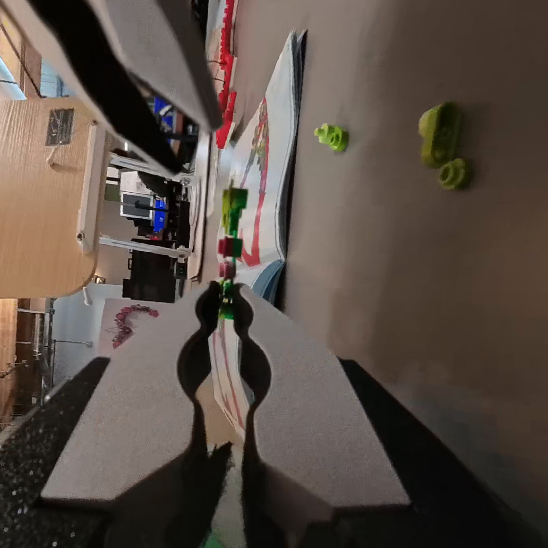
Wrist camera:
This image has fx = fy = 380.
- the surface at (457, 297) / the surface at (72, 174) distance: 594 mm
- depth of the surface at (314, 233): 190 mm
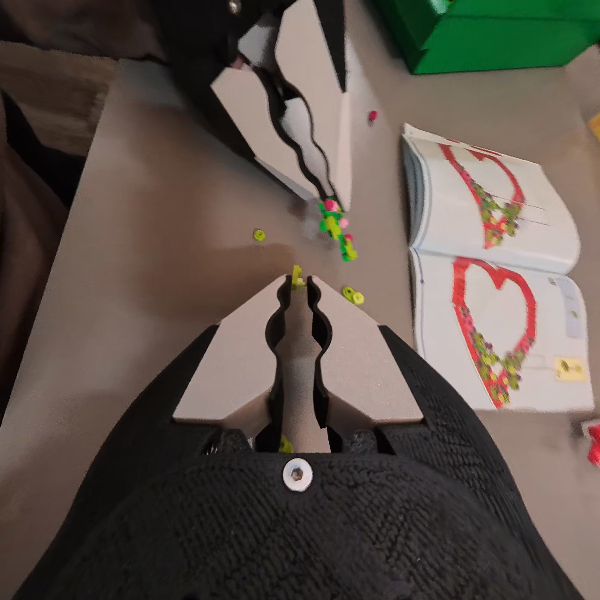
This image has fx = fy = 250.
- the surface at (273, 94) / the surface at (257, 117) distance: 17 mm
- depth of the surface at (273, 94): 145 mm
